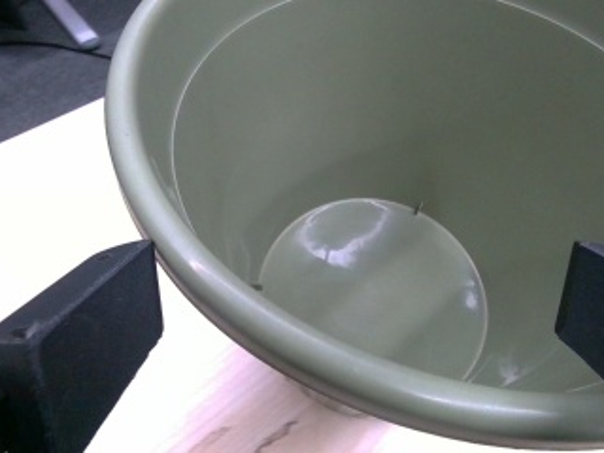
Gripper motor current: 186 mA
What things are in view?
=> A green round container, a pale wood-look tabletop, black gripper fingers, a dark floor, a cable and part of a light-coloured leg are in view.
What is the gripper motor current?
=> The gripper motor current is 186 mA.
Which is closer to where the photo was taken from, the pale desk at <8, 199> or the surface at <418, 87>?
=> the surface at <418, 87>
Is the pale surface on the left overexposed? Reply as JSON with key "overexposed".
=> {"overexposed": true}
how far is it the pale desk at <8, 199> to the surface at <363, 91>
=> approx. 12.0in
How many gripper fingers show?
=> Two gripper fingers
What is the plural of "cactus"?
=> Cacti or cactuses
